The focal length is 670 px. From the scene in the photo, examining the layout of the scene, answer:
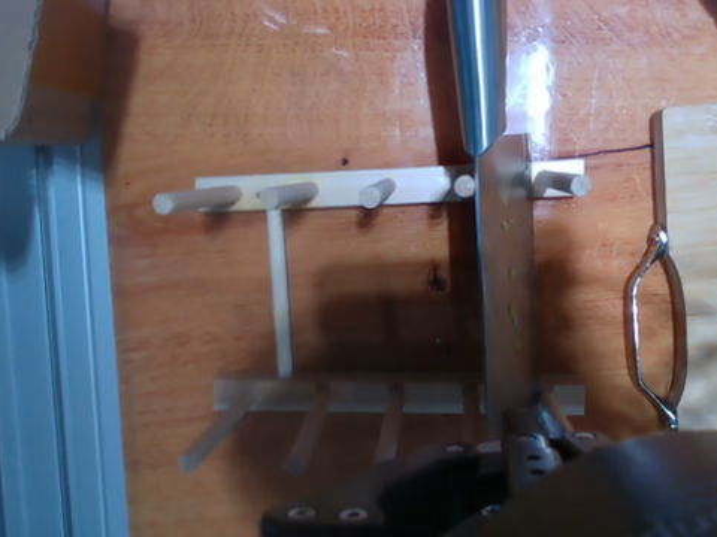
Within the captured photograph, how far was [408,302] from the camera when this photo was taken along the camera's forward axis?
0.39m

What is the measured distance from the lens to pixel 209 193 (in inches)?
12.92

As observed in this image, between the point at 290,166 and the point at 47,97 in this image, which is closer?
the point at 47,97

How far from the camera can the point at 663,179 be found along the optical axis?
13.70 inches

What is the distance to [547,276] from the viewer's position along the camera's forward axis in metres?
0.38

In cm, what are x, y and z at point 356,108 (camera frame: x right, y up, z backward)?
(-0.1, 9.0, -37.9)

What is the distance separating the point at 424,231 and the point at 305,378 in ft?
0.36

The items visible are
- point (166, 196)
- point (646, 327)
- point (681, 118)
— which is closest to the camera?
point (166, 196)

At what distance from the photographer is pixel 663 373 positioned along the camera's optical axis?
37.4 cm

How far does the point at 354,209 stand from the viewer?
1.270 ft

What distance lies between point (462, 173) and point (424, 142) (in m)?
0.03

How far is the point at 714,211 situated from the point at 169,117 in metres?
0.30

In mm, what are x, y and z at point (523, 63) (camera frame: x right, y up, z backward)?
(90, 112, -365)

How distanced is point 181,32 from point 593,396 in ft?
1.02

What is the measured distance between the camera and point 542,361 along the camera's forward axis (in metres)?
0.38

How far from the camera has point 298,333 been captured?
0.40 meters

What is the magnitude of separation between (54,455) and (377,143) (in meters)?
0.27

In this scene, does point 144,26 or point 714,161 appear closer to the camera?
point 714,161

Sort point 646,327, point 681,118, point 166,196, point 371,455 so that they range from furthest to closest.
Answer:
1. point 371,455
2. point 646,327
3. point 681,118
4. point 166,196

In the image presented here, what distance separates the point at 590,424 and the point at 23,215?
35.2 cm

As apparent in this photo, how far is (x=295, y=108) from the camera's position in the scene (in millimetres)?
384

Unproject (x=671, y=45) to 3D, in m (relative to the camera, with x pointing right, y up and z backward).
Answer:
(0.168, 0.120, -0.354)

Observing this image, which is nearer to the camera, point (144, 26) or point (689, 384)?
point (689, 384)
